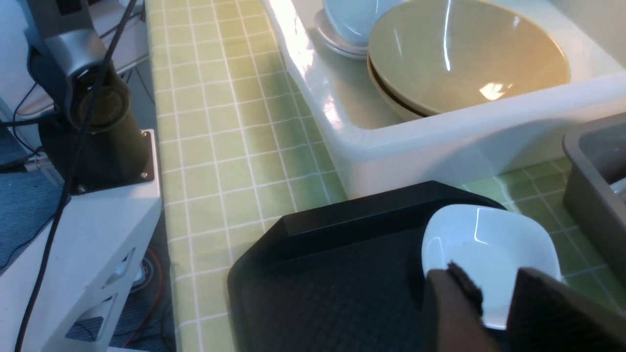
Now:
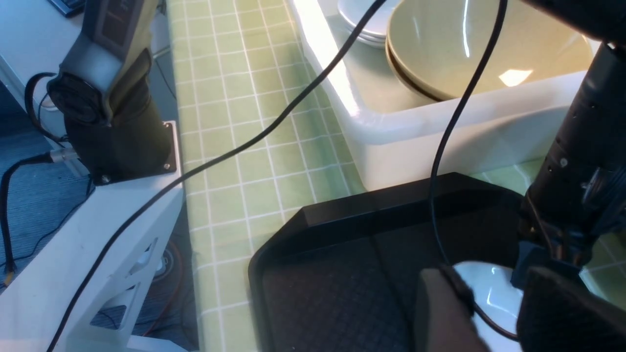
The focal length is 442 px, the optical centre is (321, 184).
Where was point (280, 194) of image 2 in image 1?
[260, 203]
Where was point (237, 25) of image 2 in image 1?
[217, 34]
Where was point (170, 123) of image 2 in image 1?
[148, 131]
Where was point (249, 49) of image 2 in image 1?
[229, 58]
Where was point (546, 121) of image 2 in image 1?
[524, 134]
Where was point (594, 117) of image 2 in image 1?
moved
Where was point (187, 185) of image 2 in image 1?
[165, 194]
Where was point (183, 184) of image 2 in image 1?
[161, 193]
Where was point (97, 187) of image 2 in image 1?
[72, 197]
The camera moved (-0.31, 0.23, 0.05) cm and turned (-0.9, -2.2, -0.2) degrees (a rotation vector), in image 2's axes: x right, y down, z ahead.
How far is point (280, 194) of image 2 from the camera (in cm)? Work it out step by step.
In image 1: (260, 203)
Lens distortion: small
With the camera's turn undone = (260, 203) rotated by (0.9, 2.2, 0.2) degrees = (277, 196)
Disparity in x = 277 − 280 = -3 px, too small to triangulate
Estimated depth ≈ 52.3 cm
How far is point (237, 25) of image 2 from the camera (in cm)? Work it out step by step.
In image 1: (217, 34)
Lens distortion: small
With the camera's turn undone = (217, 34) rotated by (0.9, 2.2, 0.2) degrees = (235, 27)
Disparity in x = 235 − 237 = -2 px, too small to triangulate
Estimated depth ≈ 72.2 cm
